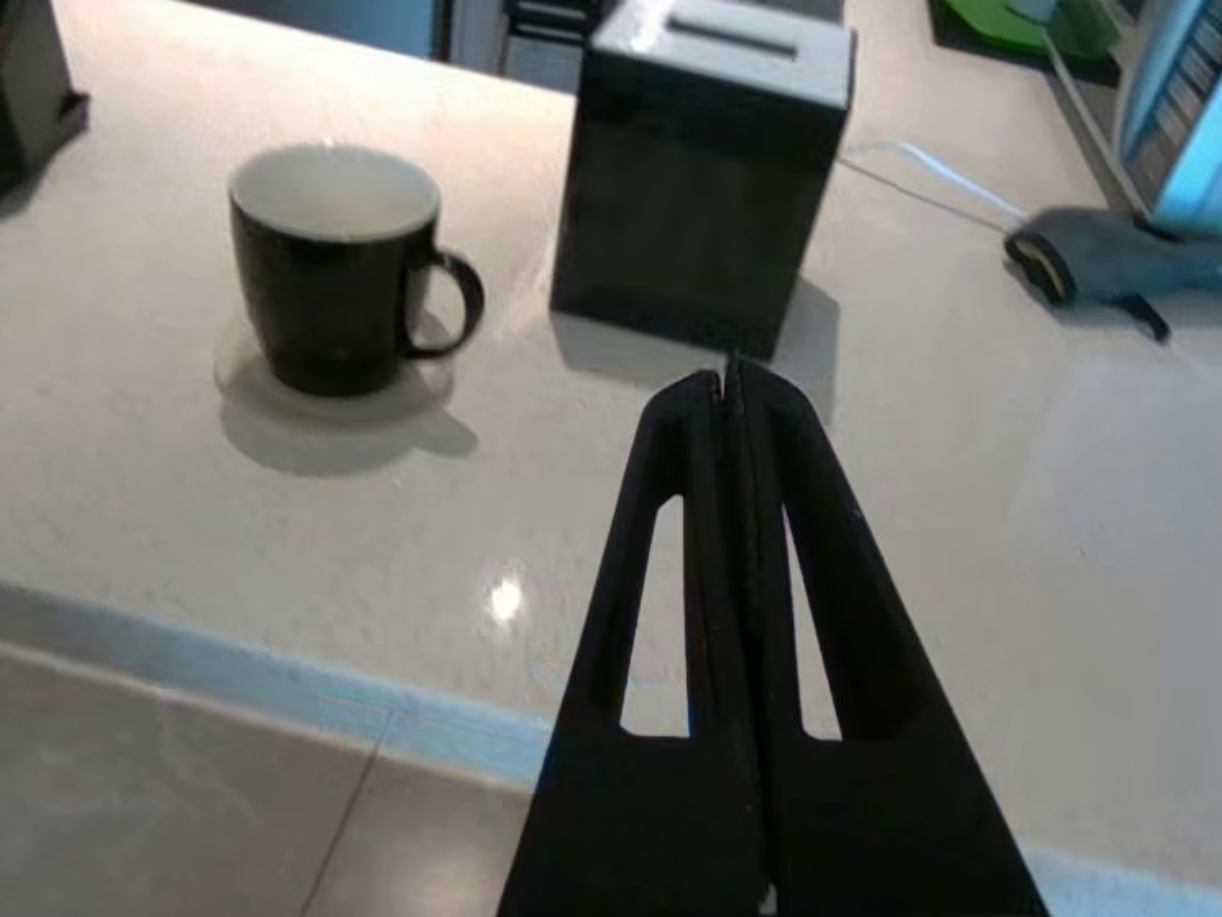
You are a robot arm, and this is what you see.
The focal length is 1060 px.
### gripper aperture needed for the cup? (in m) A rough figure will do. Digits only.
0.10

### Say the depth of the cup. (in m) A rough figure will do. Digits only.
0.44

